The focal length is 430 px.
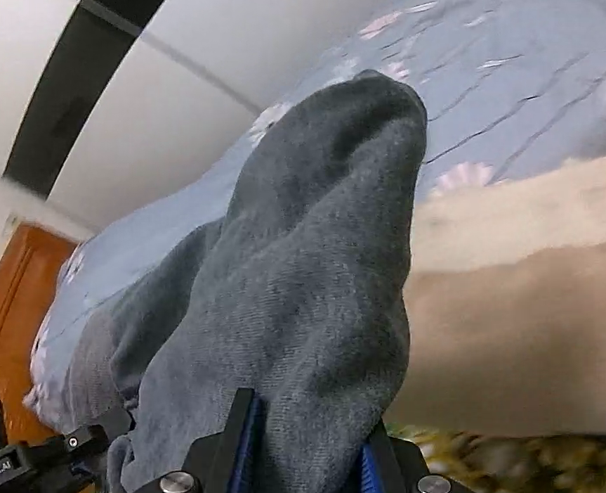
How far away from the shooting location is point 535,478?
1.118 feet

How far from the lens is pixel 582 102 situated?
0.45 m

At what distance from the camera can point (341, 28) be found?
1418mm

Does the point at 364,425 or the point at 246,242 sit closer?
the point at 364,425

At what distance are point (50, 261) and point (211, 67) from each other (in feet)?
3.43

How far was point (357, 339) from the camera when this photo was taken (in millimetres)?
107

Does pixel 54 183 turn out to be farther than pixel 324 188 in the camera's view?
Yes

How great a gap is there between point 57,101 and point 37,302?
0.84 m

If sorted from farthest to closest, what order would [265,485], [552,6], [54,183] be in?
[54,183] → [552,6] → [265,485]

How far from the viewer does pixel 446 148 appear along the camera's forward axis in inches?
23.89

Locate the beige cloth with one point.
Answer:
[573,328]

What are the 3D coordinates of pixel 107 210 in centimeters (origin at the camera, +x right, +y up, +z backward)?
(-92.5, 18.4, -190.5)

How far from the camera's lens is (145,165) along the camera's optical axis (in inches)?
69.57

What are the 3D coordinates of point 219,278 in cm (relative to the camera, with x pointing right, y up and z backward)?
(-2.7, -1.0, -13.8)

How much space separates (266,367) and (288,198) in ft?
0.17

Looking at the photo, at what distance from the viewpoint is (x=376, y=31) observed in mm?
1094

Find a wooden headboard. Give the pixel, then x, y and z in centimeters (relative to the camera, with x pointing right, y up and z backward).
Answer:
(11, 300), at (-117.8, -19.2, -145.0)

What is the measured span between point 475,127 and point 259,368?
574 millimetres

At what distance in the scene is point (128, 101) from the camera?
1.56 metres
